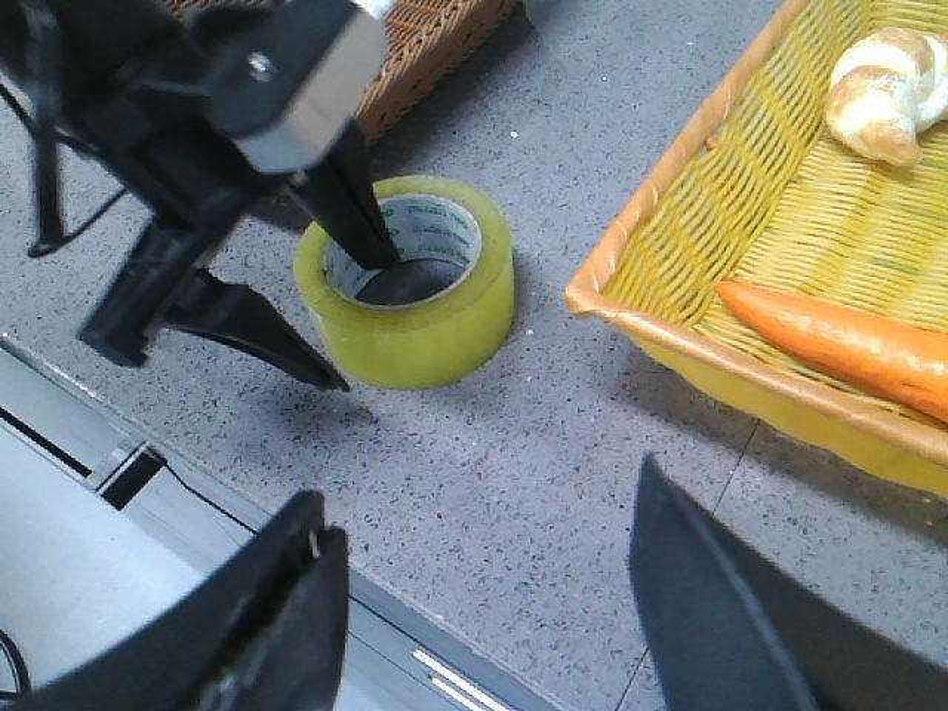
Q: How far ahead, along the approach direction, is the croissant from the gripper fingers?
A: Around 31.9 cm to go.
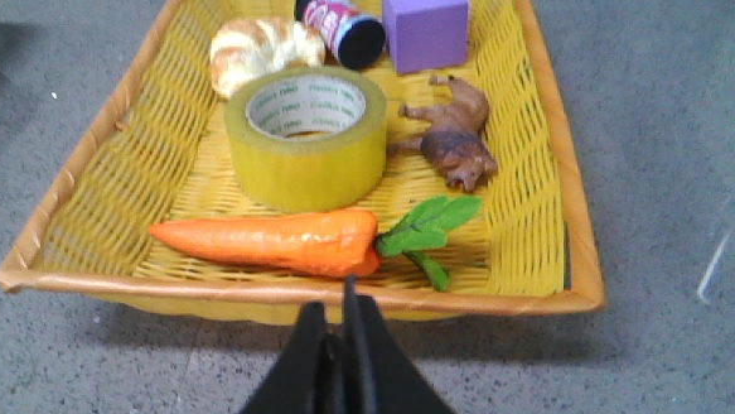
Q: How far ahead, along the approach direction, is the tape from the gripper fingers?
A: Around 26.2 cm to go.
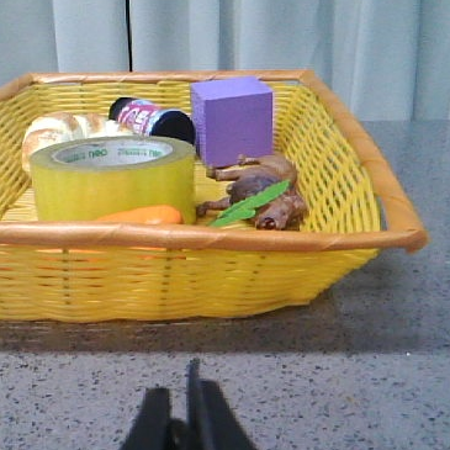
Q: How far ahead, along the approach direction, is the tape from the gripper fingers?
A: Around 25.9 cm to go.
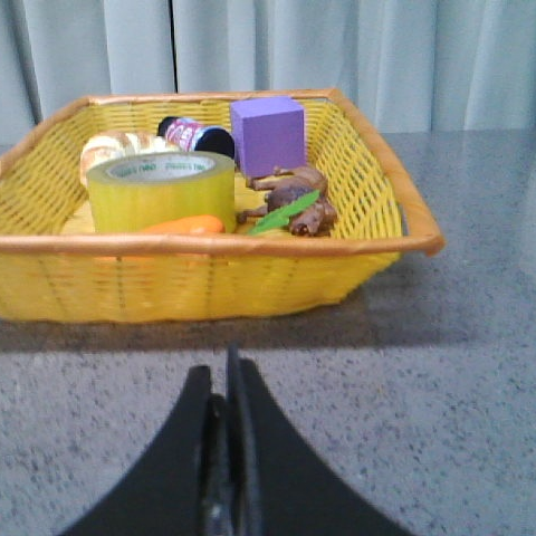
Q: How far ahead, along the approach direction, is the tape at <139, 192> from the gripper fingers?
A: Around 25.8 cm to go.
